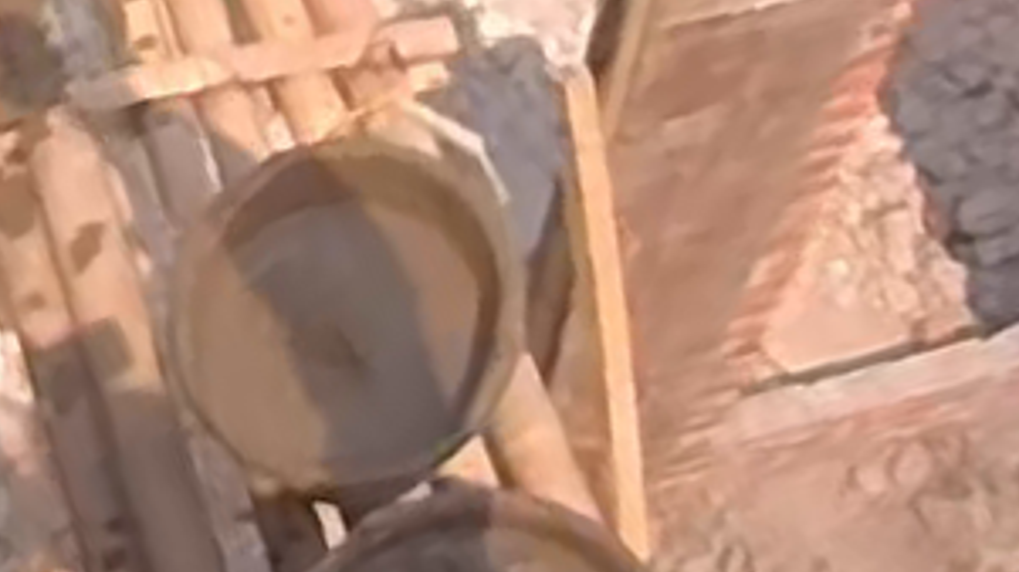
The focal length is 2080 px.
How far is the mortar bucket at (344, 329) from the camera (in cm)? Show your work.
Endpoints: (337, 130), (337, 504)
Real size ≈ 29.0 cm
Size in the image = 504 - 130 = 374 px
Distance from the camera = focal length × real size / size in the image = 2080 × 29.0 / 374 = 161.3 cm
